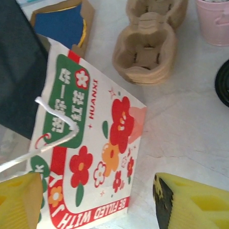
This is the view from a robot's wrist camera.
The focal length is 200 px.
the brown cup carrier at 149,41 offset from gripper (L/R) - 0.103 m to the right
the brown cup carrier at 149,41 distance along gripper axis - 0.329 m
